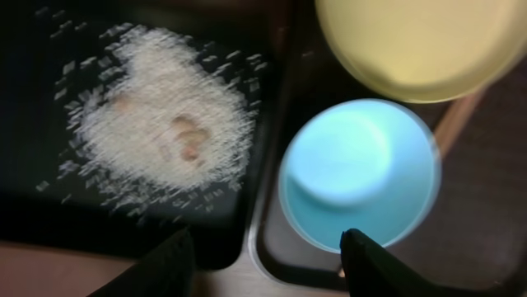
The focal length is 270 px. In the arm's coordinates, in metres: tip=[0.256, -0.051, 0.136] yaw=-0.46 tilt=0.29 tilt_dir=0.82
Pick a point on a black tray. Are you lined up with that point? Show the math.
Black tray: pixel (464, 250)
Going straight down, the gripper lands at: (250, 158)
Error right in the picture ≈ 0.221 m
Error up in the picture ≈ -0.098 m
Picture right, in the arm's axes = (cos(yaw), sin(yaw)) = (cos(-0.46), sin(-0.46)) = (0.896, -0.444)
Picture up, in the arm's axes = (-sin(yaw), cos(yaw)) = (0.444, 0.896)
Move = error right × picture right + error up × picture up = 0.221 × (0.896, -0.444) + (-0.098) × (0.444, 0.896) = (0.155, -0.186) m
Goal = tip + move = (0.256, -0.051) + (0.155, -0.186) = (0.411, -0.237) m
Distance to move = √(0.155² + (-0.186)²) = 0.242 m
Lined up (within 0.02 m)? 0.242 ≥ 0.02, so no
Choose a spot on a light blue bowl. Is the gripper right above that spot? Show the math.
Light blue bowl: pixel (361, 166)
Going straight down, the gripper lands at: (250, 158)
Error right in the picture ≈ 0.099 m
Error up in the picture ≈ -0.007 m
Picture right, in the arm's axes = (cos(yaw), sin(yaw)) = (cos(-0.46), sin(-0.46)) = (0.896, -0.444)
Picture up, in the arm's axes = (-sin(yaw), cos(yaw)) = (0.444, 0.896)
Move = error right × picture right + error up × picture up = 0.099 × (0.896, -0.444) + (-0.007) × (0.444, 0.896) = (0.086, -0.050) m
Goal = tip + move = (0.256, -0.051) + (0.086, -0.050) = (0.342, -0.101) m
Distance to move = √(0.086² + (-0.050)²) = 0.099 m
Lined up (within 0.02 m)? 0.099 ≥ 0.02, so no
